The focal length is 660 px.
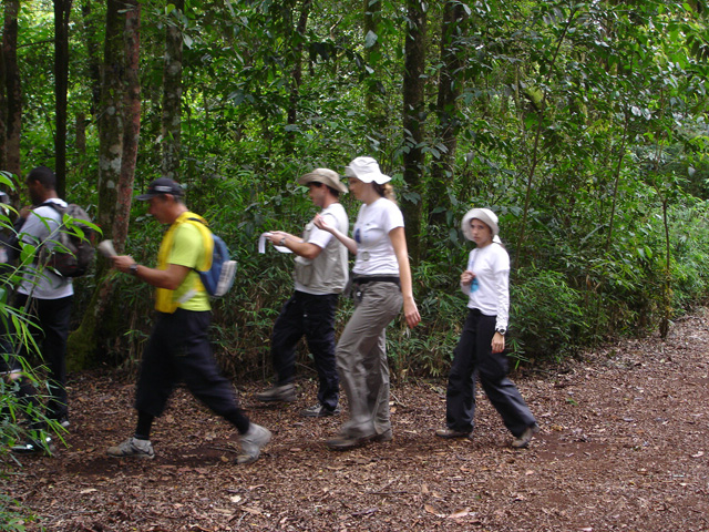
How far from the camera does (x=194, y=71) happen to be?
25.8 feet

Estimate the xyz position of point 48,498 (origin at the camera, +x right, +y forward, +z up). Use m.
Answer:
(-1.75, 3.79, -1.33)

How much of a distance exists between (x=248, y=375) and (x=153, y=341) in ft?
8.34

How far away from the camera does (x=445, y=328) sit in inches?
295

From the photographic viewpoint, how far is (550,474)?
436cm

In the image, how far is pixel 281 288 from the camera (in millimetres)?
6910

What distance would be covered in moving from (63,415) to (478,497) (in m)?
3.14

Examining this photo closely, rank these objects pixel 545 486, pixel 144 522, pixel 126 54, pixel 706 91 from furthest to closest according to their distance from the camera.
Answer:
pixel 706 91 → pixel 126 54 → pixel 545 486 → pixel 144 522

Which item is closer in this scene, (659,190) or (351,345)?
(351,345)

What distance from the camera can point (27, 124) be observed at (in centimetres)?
1233

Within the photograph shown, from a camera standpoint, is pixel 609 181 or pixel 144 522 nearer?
pixel 144 522

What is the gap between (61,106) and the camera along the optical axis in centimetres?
811

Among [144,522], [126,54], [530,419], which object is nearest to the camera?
[144,522]

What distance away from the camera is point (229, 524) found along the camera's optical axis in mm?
3451

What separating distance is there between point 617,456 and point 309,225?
298 centimetres

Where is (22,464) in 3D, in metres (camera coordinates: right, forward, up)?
(-2.18, 4.36, -1.31)

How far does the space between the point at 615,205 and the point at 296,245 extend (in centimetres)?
581

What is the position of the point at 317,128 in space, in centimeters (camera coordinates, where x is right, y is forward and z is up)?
(-43, 766, 160)

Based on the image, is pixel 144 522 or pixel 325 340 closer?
pixel 144 522

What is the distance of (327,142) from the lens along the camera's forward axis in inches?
294

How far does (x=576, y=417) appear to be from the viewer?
20.3 feet

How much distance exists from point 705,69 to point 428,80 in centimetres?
360

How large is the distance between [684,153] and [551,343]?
11.8 ft
